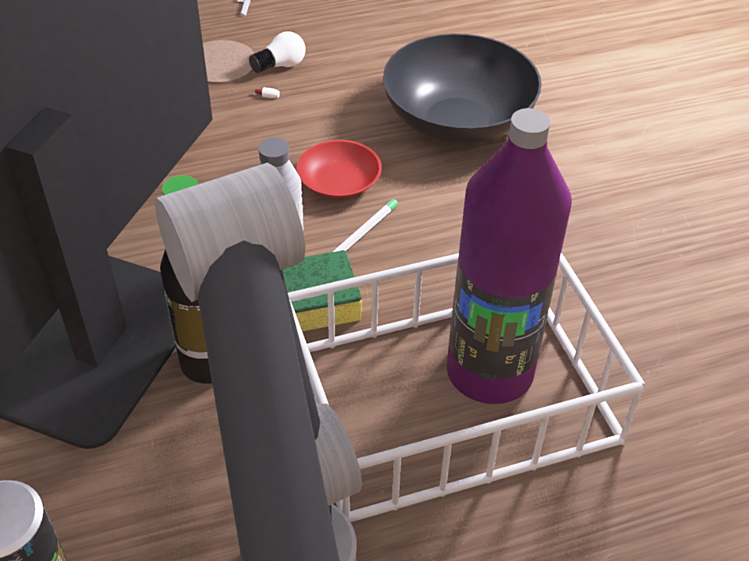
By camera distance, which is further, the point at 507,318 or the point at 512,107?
the point at 512,107

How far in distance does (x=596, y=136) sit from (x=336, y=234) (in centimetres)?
36.7

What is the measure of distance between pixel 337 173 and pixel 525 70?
0.28 metres

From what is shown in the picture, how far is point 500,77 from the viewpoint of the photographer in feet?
4.22

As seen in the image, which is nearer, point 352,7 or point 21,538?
point 21,538

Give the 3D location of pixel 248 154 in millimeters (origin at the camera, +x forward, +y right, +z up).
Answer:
(1217, -153, 153)

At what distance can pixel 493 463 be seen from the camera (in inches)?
34.84

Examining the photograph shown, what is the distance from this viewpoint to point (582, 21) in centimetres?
142.7

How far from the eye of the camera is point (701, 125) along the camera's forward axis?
4.162ft

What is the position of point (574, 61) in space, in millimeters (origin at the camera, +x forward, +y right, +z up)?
(1359, 272, 297)

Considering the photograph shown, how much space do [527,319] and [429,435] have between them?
15.2 cm

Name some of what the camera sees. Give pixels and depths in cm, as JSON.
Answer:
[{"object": "plug", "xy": [268, 93], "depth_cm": 128.5}, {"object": "bottle", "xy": [507, 264], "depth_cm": 82.7}]

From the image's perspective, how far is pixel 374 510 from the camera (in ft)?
2.88

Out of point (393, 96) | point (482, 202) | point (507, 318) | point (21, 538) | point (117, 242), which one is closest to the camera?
point (21, 538)

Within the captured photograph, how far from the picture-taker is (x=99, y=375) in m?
0.97

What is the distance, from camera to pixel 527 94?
1248 mm

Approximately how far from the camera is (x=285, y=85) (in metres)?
1.31

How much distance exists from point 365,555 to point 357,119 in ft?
1.97
